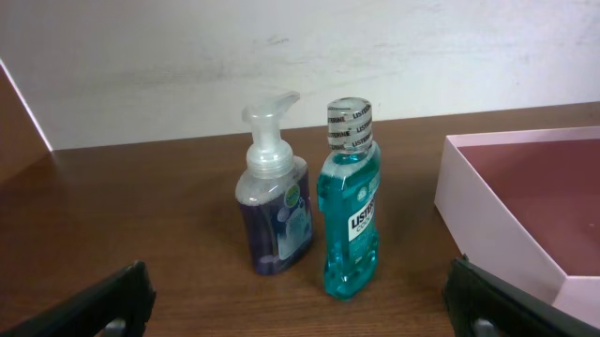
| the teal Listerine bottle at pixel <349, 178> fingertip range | 123 millimeters |
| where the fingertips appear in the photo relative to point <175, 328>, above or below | above |
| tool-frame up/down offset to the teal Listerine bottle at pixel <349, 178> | 26 millimeters down |
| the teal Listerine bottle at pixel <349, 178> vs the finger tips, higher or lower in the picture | higher |
